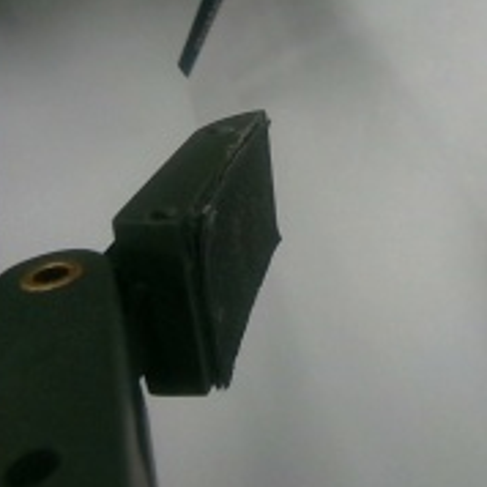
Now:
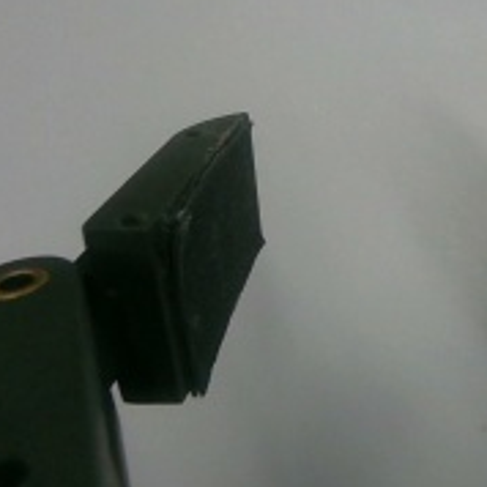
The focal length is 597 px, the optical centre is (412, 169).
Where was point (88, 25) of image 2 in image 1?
hidden
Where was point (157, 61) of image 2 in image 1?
[280, 312]
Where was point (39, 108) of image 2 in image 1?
hidden
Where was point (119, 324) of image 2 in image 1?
on the gripper
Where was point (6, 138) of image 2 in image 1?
hidden
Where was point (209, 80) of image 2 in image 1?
[333, 347]
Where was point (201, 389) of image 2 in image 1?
on the gripper
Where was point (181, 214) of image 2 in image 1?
on the gripper
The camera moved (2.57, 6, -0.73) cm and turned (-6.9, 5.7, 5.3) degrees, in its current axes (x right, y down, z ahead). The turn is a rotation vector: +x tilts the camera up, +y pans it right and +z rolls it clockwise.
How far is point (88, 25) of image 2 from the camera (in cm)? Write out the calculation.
In image 1: hidden, so can't triangulate
Depth ≈ 19.9 cm
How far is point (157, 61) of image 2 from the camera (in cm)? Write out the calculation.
In image 1: (280, 312)
Lens distortion: small
Corrected for the turn = (280, 312) rotated by (6.9, -5.7, -5.3) degrees = (231, 255)
Parallax in y = 255 - 61 = 194 px
Pixels from centre = 255 - 169 = 86 px
Depth = (focal length × move down - pixels from centre × move ahead) / parallax = (597 × 6 - 86 × (-0.73)) / 194 = (3582 - (-62.78)) / 194 = 3644.78 / 194 = 18.8 cm
